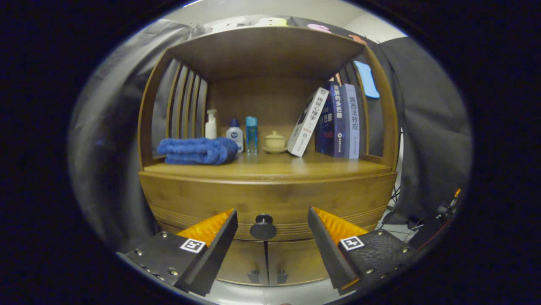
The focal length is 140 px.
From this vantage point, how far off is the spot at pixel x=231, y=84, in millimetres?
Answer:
Approximately 506 mm.
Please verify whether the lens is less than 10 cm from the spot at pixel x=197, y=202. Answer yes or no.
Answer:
No.
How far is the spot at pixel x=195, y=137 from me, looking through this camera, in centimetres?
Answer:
Around 44.8 cm.
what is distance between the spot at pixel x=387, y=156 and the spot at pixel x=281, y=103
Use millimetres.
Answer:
450 mm or so.
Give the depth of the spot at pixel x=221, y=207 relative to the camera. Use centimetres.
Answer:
Around 20.3 cm.
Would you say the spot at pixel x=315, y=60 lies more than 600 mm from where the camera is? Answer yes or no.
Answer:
No.
